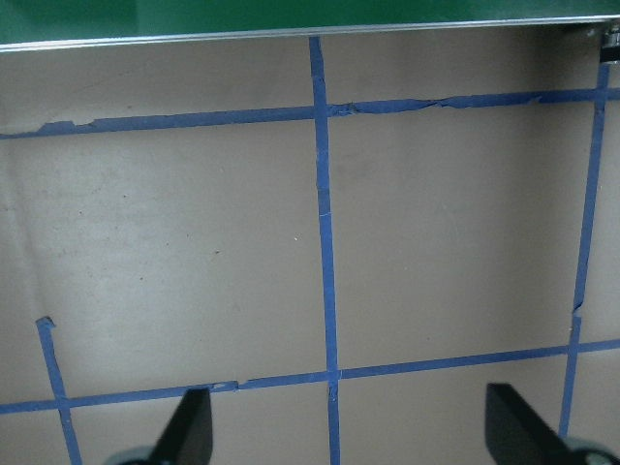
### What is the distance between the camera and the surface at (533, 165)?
39.0 centimetres

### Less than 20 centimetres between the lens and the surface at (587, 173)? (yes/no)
no

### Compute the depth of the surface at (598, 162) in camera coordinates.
39.6 centimetres

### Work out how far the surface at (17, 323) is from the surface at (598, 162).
52.4 centimetres

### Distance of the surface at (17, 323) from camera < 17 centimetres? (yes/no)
no

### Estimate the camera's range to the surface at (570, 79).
37.4 centimetres

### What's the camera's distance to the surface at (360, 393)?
43.4 centimetres

